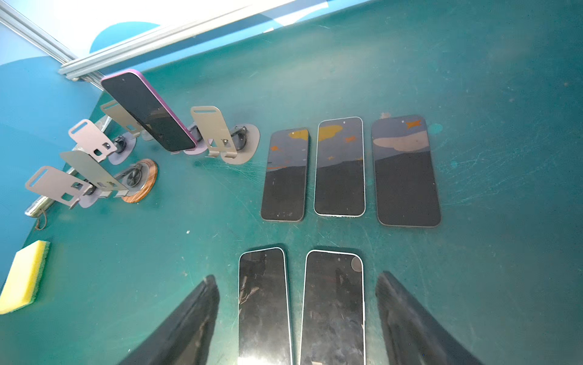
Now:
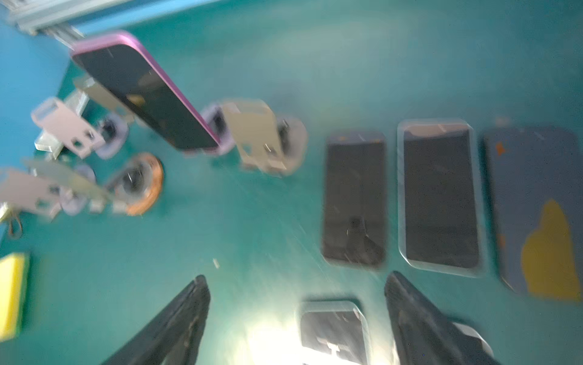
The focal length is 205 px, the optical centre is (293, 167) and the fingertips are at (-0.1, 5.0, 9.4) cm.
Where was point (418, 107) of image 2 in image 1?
[333, 112]
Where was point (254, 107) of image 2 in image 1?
[207, 109]
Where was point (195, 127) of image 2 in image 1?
[178, 131]
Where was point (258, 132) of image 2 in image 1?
[216, 129]
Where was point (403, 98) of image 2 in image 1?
[323, 105]
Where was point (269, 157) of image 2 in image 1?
[227, 148]
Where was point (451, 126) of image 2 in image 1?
[349, 119]
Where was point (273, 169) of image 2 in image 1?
[229, 156]
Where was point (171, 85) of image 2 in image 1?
[160, 101]
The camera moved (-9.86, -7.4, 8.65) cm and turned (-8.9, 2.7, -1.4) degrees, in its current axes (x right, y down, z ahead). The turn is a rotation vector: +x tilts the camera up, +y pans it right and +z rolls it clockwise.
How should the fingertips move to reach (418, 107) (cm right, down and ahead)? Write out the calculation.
Match in image 1: (333, 112)
Lens distortion: small
With the camera's turn undone = (333, 112) rotated by (8.9, -2.7, 1.4) degrees = (327, 78)
Parallax in x = 327 − 418 = -91 px
Pixels from centre = 327 − 293 = 34 px
Depth = (focal length × move right − pixels from centre × move ahead) ÷ parallax = (205 × (-9.86) − 34 × 8.65) ÷ (-91) = (-2021.3 − 294.1) ÷ (-91) = -2315.4 ÷ (-91) = 25.4 cm
Right of the camera ≈ 15.6 cm
Down from the camera ≈ -6.9 cm
From the fingertips = (right, down, depth) − fingertips = (15.6, -6.9, 25.4) − (-0.1, 5.0, 9.4) = (15.7, -11.9, 16.0) cm
Between the fingers? no
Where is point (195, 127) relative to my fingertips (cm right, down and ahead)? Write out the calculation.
Match in image 1: (178, 131)
Lens distortion: small
With the camera's turn undone = (178, 131) rotated by (8.9, -2.7, 1.4) degrees = (161, 92)
Parallax in y = 92 − 127 = -35 px
Pixels from centre = 92 − 167 = -75 px
Depth = (focal length × move down − pixels from centre × move ahead) ÷ parallax = (205 × (-7.4) − (-75) × 8.65) ÷ (-35) = (-1517 − (-648.75)) ÷ (-35) = -868.25 ÷ (-35) = 24.8 cm
Right of the camera ≈ -12.0 cm
Down from the camera ≈ -4.5 cm
From the fingertips = (right, down, depth) − fingertips = (-12.0, -4.5, 24.8) − (-0.1, 5.0, 9.4) = (-11.9, -9.5, 15.4) cm
Between the fingers? no
